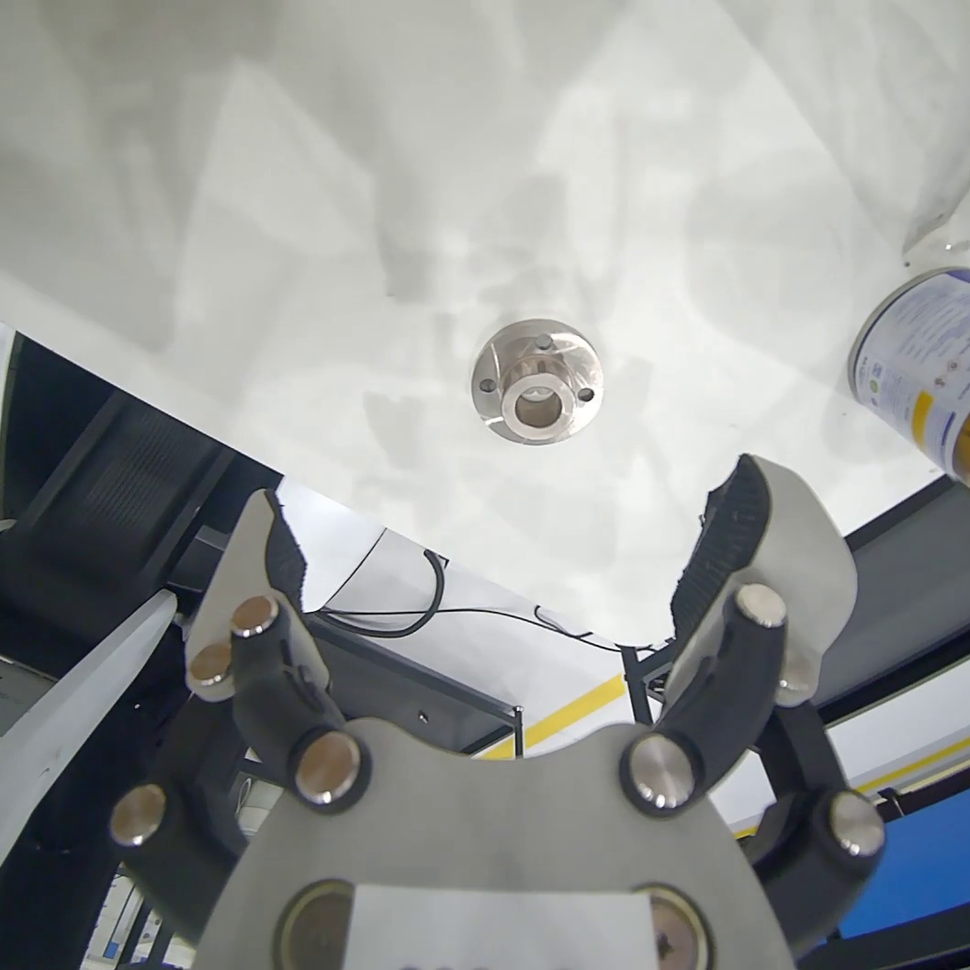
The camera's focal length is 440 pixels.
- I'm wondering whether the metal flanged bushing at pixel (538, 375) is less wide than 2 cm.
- no
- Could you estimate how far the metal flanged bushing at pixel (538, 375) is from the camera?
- around 0.172 m
